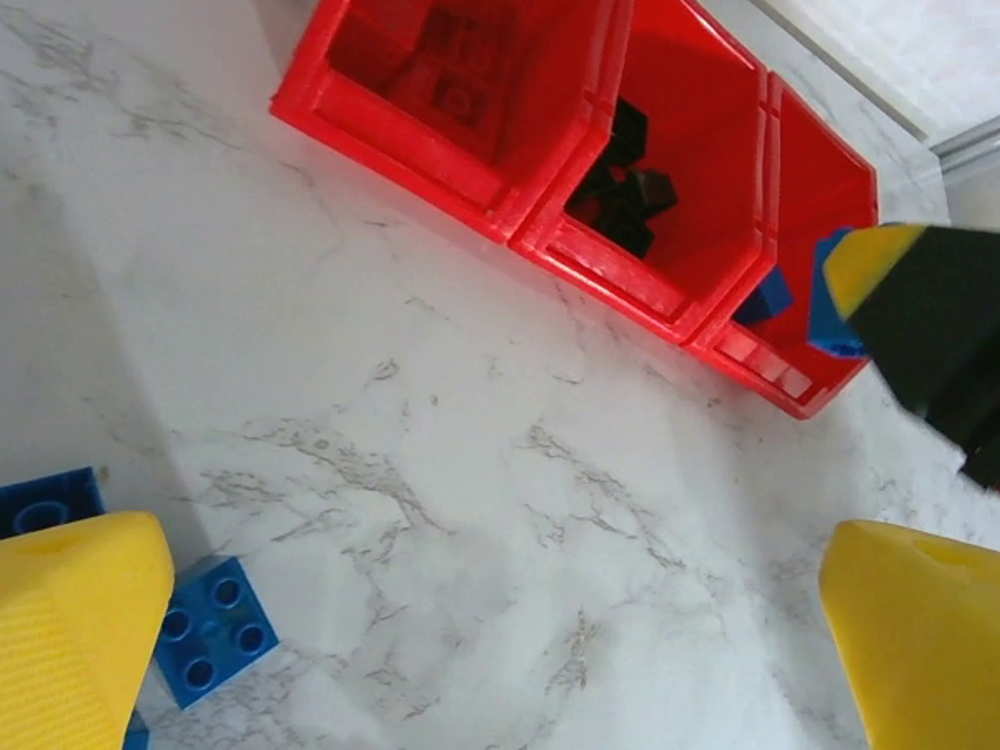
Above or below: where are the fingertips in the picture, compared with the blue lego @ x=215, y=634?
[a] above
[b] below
a
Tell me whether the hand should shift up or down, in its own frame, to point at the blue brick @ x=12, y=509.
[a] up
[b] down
b
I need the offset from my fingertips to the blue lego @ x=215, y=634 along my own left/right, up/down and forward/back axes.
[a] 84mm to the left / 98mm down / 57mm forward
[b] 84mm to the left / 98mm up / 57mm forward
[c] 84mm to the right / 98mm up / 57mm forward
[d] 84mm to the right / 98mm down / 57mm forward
a
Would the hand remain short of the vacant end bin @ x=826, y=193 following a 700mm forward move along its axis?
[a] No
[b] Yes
a
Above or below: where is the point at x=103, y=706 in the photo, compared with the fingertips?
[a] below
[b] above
a
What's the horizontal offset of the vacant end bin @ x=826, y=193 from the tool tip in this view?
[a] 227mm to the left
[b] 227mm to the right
b
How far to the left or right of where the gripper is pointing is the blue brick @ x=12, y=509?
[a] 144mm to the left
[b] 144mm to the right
a
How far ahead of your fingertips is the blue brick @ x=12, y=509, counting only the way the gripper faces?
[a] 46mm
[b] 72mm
b
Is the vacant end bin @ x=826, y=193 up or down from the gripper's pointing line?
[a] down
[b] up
a
